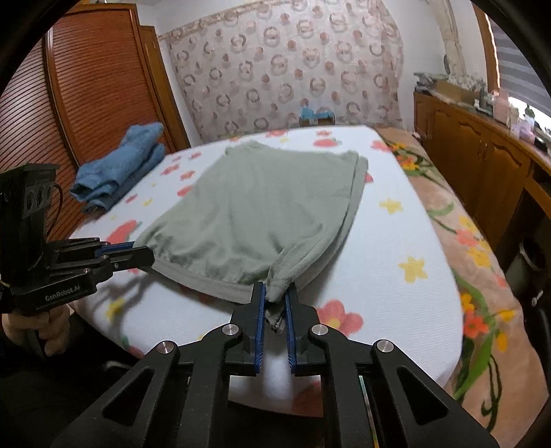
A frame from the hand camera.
Check whether the distance from the camera to point (124, 168) is below 640 millimeters. Reply YES or NO.
Answer: YES
Give me the depth of point (245, 188). (in mm) Just the number.
Answer: 246
What depth would a depth sensor at the camera report for point (226, 62)? (in mm) Just the number.
Answer: 1508
Tell me the distance from the viewpoint to point (434, 119). (in mm) Just the number.
Answer: 1157
